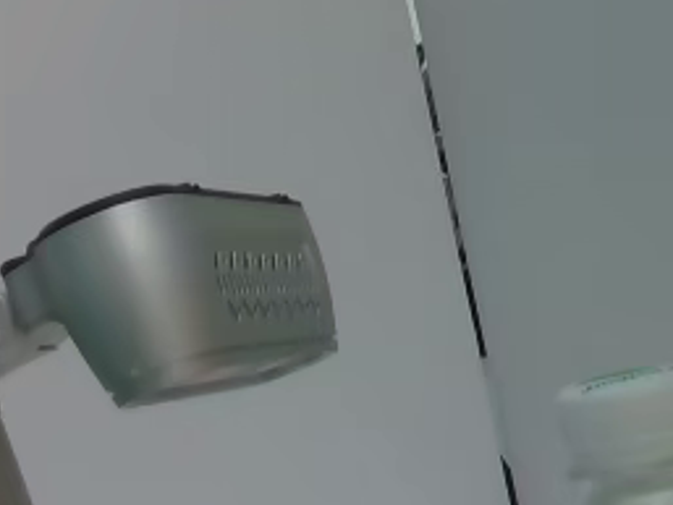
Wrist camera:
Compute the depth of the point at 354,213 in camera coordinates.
92.1 centimeters.
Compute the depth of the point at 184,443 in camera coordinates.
88.1 centimeters.
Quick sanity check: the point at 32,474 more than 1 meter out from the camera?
No.
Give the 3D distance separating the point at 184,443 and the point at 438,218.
19.7 centimeters.
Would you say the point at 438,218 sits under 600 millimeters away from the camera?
No.
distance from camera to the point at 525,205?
86.7 centimeters.
